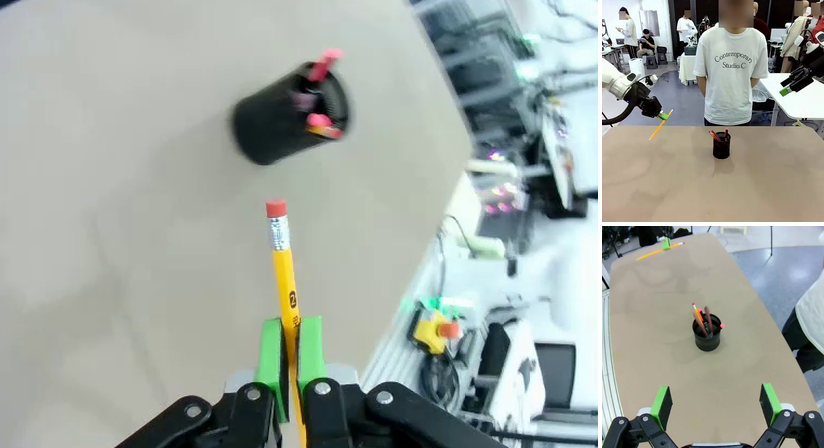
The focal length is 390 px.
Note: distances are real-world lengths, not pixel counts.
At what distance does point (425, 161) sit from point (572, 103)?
7.613ft

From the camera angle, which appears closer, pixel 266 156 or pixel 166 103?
pixel 166 103

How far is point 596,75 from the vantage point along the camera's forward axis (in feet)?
6.617

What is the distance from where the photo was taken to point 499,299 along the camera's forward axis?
803 millimetres

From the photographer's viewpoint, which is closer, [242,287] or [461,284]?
[242,287]

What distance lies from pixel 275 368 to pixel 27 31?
35.4 centimetres

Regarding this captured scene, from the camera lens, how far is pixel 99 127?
0.311m

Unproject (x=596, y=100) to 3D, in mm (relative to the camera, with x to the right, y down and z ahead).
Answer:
(1990, -841, 1997)

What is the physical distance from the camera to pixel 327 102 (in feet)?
1.302

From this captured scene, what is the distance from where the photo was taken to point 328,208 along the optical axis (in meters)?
0.499

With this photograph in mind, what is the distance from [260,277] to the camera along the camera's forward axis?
1.359 feet

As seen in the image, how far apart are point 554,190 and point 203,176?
9.889 ft

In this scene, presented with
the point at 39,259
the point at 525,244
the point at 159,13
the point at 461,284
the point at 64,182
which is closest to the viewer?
the point at 39,259

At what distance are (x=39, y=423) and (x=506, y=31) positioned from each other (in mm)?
2693

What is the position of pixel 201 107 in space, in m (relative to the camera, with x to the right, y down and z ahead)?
(-0.100, -0.121, 0.385)

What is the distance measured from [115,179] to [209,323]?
16.4 cm

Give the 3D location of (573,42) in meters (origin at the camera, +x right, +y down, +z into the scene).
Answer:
(1.960, -1.318, 2.090)

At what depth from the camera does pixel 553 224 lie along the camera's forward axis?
10.920 feet

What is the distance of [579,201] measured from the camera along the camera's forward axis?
260.2 cm

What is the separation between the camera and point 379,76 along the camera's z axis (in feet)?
2.008

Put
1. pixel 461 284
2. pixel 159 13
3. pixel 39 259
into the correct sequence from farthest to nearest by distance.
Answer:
pixel 461 284
pixel 159 13
pixel 39 259

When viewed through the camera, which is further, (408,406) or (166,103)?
(166,103)

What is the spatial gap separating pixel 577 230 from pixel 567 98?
1.490 m
